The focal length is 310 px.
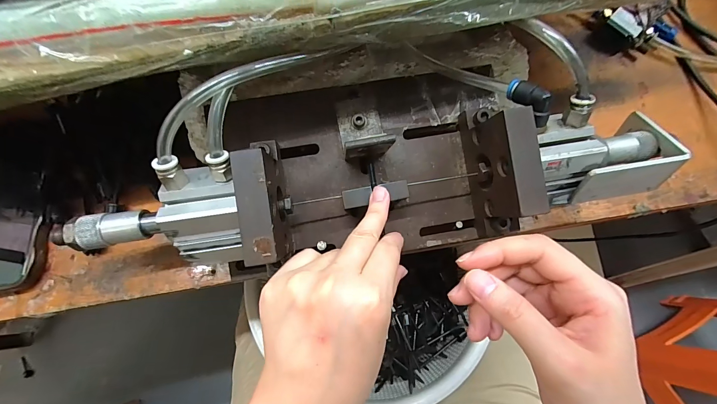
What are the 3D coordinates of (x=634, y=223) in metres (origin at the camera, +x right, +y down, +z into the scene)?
(0.923, 0.070, 1.042)

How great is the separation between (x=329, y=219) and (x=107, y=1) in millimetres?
190

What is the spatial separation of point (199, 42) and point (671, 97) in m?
0.46

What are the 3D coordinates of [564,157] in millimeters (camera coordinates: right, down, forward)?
(137, -30, 207)

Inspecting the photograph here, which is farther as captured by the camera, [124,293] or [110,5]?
[124,293]

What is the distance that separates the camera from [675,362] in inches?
29.07

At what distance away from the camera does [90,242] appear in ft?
0.69

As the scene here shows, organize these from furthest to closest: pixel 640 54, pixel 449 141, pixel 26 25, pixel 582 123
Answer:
pixel 640 54 → pixel 449 141 → pixel 582 123 → pixel 26 25

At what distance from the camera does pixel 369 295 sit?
0.500 ft

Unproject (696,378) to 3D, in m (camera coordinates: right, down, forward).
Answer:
(0.749, 0.390, 0.691)

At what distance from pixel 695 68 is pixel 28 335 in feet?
4.96

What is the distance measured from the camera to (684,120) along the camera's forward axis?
33.2 centimetres

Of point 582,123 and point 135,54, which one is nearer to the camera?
point 135,54

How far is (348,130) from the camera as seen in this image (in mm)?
259

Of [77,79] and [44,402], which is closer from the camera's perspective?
[77,79]

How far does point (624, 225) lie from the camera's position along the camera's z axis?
3.424 ft

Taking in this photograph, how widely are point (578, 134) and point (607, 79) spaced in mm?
197

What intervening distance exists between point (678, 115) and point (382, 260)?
0.38m

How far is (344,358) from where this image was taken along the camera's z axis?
152mm

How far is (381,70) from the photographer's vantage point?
0.28 m

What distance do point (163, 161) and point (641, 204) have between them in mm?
407

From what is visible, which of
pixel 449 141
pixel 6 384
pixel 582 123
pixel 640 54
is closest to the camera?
pixel 582 123

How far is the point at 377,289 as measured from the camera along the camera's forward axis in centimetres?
15.6
